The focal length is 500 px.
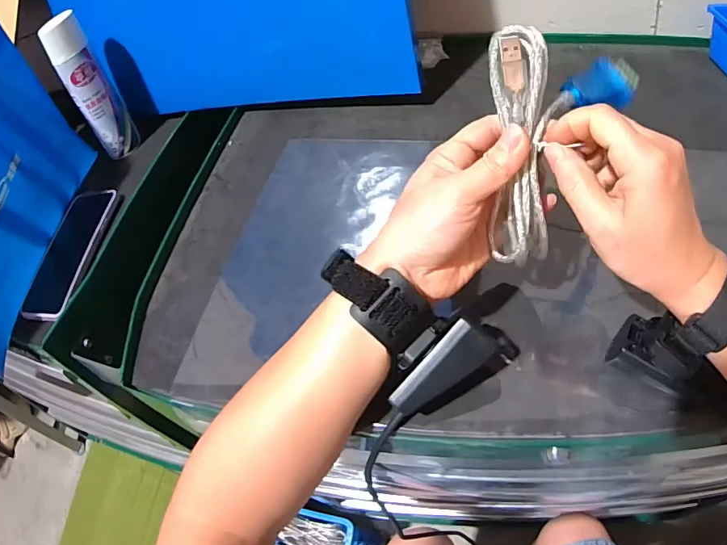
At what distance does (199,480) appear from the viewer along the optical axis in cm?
27.4

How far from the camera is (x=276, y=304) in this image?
1.294ft

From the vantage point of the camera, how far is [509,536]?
3.073ft

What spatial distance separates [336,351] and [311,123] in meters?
0.329

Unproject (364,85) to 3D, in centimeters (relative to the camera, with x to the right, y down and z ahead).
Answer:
(-0.2, -18.6, 47.3)

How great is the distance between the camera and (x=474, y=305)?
35.2cm

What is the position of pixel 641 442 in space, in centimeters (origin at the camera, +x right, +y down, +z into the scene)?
(17.0, 11.5, 26.7)

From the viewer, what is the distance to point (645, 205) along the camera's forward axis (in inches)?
8.54

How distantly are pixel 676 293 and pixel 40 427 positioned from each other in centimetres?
188.4

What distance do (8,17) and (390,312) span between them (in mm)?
633

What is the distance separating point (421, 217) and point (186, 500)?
0.741ft

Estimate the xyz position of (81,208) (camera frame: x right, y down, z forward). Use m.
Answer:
(-0.354, -0.065, 0.543)

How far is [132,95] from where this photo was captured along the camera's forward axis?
567 millimetres

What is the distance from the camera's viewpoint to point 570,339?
316mm

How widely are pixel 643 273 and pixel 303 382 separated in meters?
0.194

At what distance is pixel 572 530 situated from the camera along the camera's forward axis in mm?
568

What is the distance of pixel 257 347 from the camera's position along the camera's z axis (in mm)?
380
